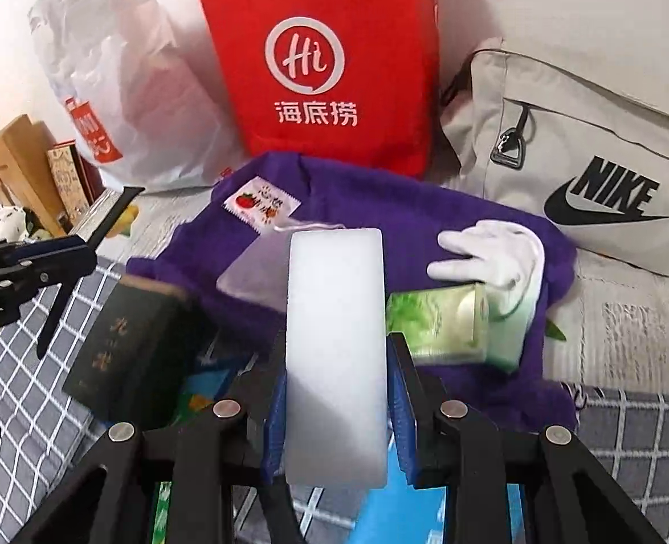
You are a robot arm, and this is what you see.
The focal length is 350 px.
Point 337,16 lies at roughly 25 centimeters from the camera.
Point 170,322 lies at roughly 24 centimeters from the camera.
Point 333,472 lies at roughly 8 centimeters from the camera.
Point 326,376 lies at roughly 9 centimeters from the camera.
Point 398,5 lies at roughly 23 centimeters from the camera.
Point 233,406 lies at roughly 8 centimeters from the camera.
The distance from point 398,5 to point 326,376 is 29 centimeters.
